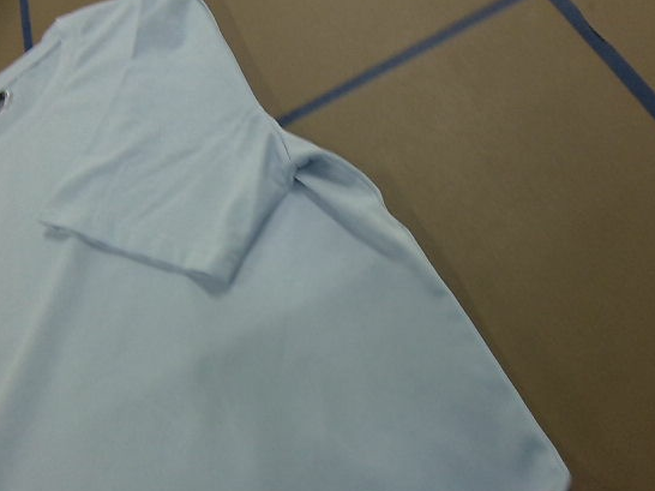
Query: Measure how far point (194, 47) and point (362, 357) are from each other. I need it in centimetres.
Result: ~29.4 centimetres
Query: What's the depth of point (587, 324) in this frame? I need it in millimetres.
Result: ~282 millimetres
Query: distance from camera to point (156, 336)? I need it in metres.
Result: ~0.351 metres
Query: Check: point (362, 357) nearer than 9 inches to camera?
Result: no
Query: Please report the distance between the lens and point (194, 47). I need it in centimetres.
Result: ~45.2 centimetres
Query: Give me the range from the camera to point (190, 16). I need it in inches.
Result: ~18.5 inches
